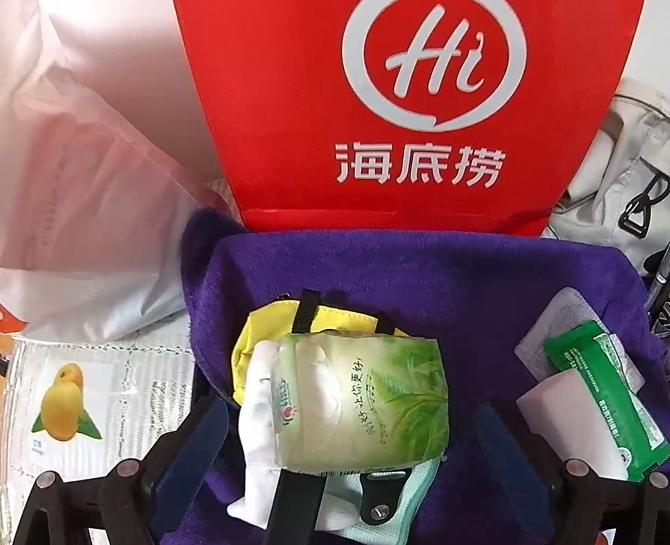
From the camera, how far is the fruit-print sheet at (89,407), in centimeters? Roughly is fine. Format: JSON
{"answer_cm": 18}
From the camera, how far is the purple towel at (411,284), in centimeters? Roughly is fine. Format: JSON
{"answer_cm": 22}
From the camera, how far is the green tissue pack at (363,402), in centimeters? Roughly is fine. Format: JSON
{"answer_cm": 13}
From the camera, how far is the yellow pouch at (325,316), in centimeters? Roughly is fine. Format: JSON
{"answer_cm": 19}
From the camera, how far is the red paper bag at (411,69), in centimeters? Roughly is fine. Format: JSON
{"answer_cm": 13}
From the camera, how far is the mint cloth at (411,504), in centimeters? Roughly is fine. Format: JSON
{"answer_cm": 14}
